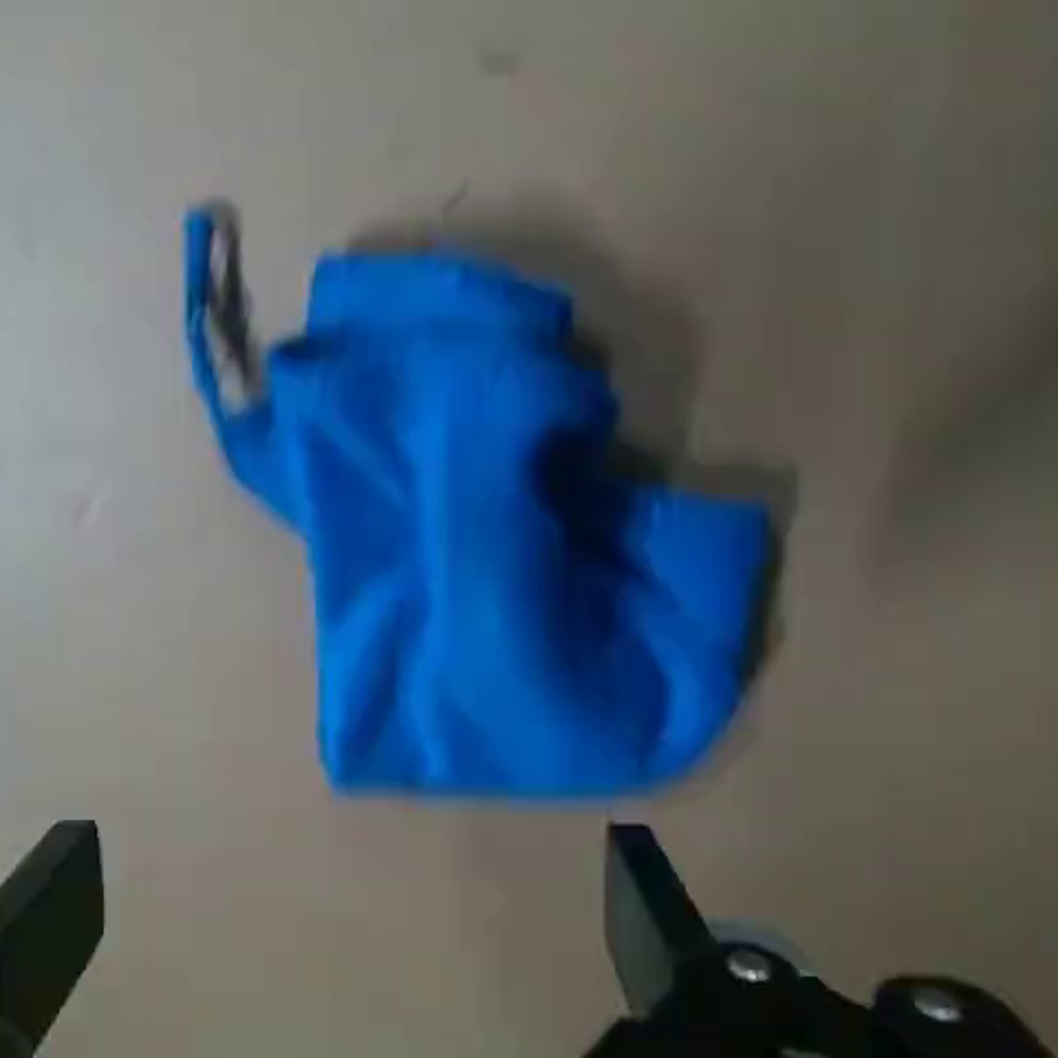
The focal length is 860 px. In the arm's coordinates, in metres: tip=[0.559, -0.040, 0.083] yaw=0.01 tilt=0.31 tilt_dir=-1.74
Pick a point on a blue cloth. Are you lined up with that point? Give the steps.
Blue cloth: at (532, 618)
Spot straight below the gripper: (385, 653)
Error right in the picture ≈ 0.034 m
Error up in the picture ≈ 0.021 m
Picture right, in the arm's axes = (cos(yaw), sin(yaw)) = (cos(0.01), sin(0.01)) = (1.000, 0.010)
Picture up, in the arm's axes = (-sin(yaw), cos(yaw)) = (-0.010, 1.000)
Move = error right × picture right + error up × picture up = 0.034 × (1.000, 0.010) + 0.021 × (-0.010, 1.000) = (0.034, 0.021) m
New position = tip + move = (0.559, -0.040) + (0.034, 0.021) = (0.593, -0.019) m
Distance to move = √(0.034² + 0.021²) = 0.040 m
Lined up (within 0.02 m)? 0.040 ≥ 0.02, so no
